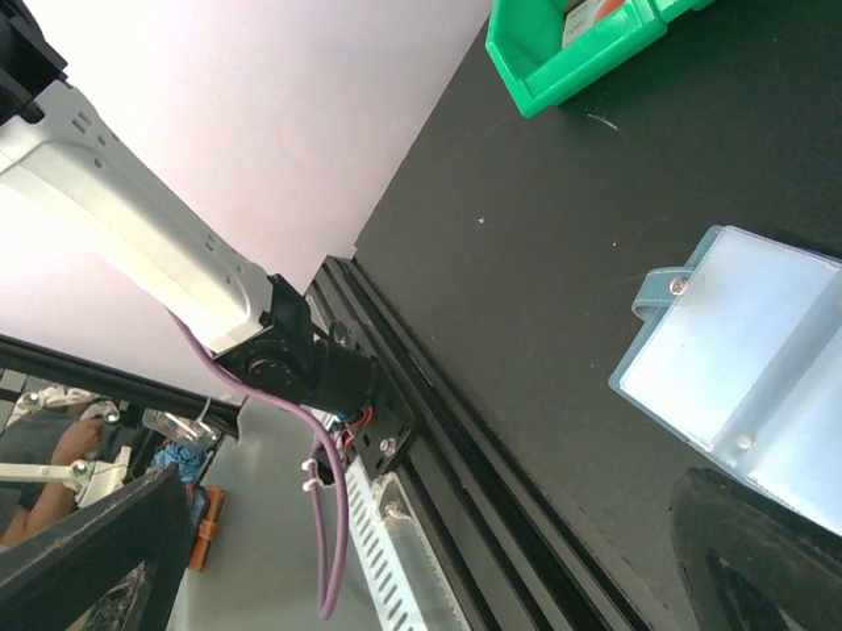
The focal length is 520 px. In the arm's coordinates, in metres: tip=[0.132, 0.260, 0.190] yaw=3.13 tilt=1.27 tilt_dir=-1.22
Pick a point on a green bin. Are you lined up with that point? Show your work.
Green bin: at (542, 72)
Where the gripper would land if lowered straight down: (809, 603)
Gap right in the image ≈ -0.022 m
Gap up in the image ≈ 0.362 m
Image right, in the arm's axes = (cos(yaw), sin(yaw)) = (cos(3.13), sin(3.13)) = (-1.000, 0.012)
Image up, in the arm's axes = (-sin(yaw), cos(yaw)) = (-0.012, -1.000)
Move = gap right × image right + gap up × image up = -0.022 × (-1.000, 0.012) + 0.362 × (-0.012, -1.000) = (0.018, -0.362) m
Goal = tip + move = (0.132, 0.260) + (0.018, -0.362) = (0.150, -0.102) m
Length of the move = √(0.018² + (-0.362)²) = 0.362 m
Lined up (within 0.02 m)? 0.362 ≥ 0.02, so no
